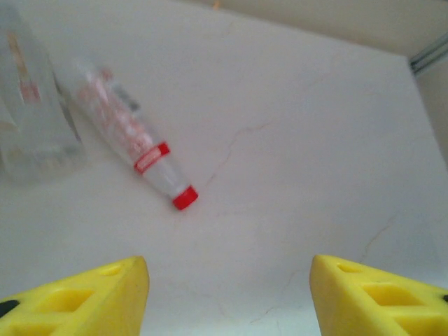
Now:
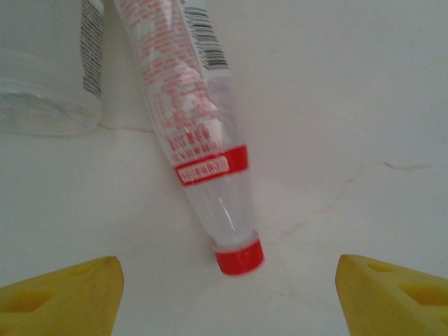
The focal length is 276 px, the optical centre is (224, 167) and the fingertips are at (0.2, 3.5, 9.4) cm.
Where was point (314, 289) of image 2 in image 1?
[235, 206]
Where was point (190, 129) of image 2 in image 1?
[135, 141]
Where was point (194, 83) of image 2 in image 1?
[128, 120]
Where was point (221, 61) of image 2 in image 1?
[137, 106]
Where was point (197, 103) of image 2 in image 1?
[133, 129]
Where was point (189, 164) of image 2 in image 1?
[140, 159]
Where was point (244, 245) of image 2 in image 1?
[183, 190]
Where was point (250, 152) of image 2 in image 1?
[169, 144]
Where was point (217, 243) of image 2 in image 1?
[170, 196]
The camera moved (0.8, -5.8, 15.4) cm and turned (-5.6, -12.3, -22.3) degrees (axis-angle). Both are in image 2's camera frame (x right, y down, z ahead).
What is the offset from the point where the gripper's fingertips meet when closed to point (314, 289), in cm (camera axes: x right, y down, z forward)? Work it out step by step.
Match in image 1: (235, 206)
Lens distortion: small
Without the rotation = (235, 206) rotated by (5.6, 12.3, 22.3) degrees = (283, 193)
Disparity in y = 193 - 289 = -96 px
Pixels from centre = 193 - 167 = 26 px
Depth = (focal length × move down - pixels from centre × move ahead) / disparity = (276 × (-5.8) - 26 × 15.4) / (-96) = (-1600.8 - 400.4) / (-96) = -2001.2 / (-96) = 20.8 cm
Right of the camera ≈ 6.9 cm
Down from the camera ≈ 9.3 cm
From the fingertips = (right, down, depth) - fingertips = (6.9, 9.3, 20.8) - (0.2, 3.5, 9.4) = (6.7, 5.8, 11.4) cm
If I closed now, would that point be between the fingertips? no
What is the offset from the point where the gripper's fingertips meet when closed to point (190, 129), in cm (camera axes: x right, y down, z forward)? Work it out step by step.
Match in image 1: (135, 141)
Lens distortion: small
Without the rotation = (135, 141) rotated by (5.6, 12.3, 22.3) degrees = (216, 95)
Disparity in y = 95 - 129 = -34 px
Pixels from centre = 95 - 167 = -72 px
Depth = (focal length × move down - pixels from centre × move ahead) / disparity = (276 × (-5.8) - (-72) × 15.4) / (-34) = (-1600.8 - (-1108.8)) / (-34) = -492 / (-34) = 14.5 cm
Right of the camera = (x - centre x) × depth / focal length = (190 - 224) × 14.5 / 276 = -1.8 cm
Down from the camera = (y - centre y) × depth / focal length = (129 - 167) × 14.5 / 276 = -2.0 cm
From the fingertips = (right, down, depth) - fingertips = (-1.8, -2.0, 14.5) - (0.2, 3.5, 9.4) = (-2.0, -5.5, 5.1) cm
If I closed now, would that point be between the fingertips? no
